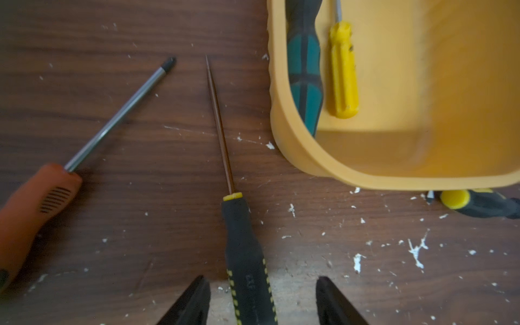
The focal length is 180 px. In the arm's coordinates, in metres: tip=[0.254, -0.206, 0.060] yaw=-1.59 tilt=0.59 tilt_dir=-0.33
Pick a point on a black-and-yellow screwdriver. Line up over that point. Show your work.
Black-and-yellow screwdriver: at (247, 262)
Going straight down, the gripper lands at: (255, 267)
Offset right in the image ≈ -0.005 m
Offset up in the image ≈ 0.003 m
Image right, in the arm's axes = (cos(yaw), sin(yaw)) = (cos(-1.59), sin(-1.59)) = (-0.019, -1.000)
Image up, in the arm's axes = (-sin(yaw), cos(yaw)) = (1.000, -0.019)
Move = offset right · image right + offset up · image up = -0.005 · (-0.019, -1.000) + 0.003 · (1.000, -0.019) = (0.003, 0.005) m
Target = tip + move = (0.254, -0.206) + (0.003, 0.005) = (0.257, -0.201) m
Distance to move = √(0.003² + 0.005²) = 0.006 m
Already lined up (within 0.02 m)? 0.006 < 0.02, so yes
